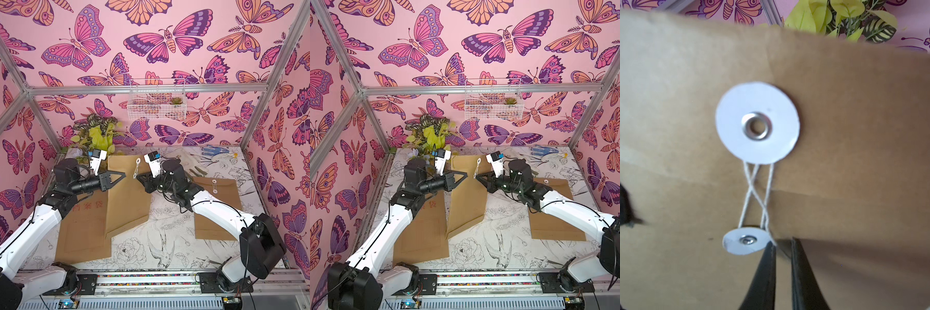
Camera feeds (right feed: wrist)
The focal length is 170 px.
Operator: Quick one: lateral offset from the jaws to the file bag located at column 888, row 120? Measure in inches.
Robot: 1.3 inches to the right
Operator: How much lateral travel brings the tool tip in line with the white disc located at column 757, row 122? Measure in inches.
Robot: 0.3 inches to the left
